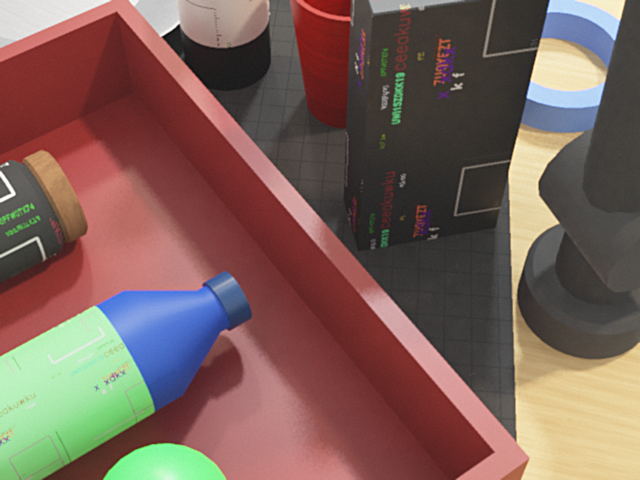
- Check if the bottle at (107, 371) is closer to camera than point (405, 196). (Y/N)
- Y
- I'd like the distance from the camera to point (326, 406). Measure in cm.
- 55.5 cm
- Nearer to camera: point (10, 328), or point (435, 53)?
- point (435, 53)
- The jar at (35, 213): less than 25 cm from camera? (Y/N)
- N
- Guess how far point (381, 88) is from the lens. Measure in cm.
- 50.7 cm
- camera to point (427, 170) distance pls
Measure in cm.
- 56.8 cm
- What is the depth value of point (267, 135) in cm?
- 67.4 cm
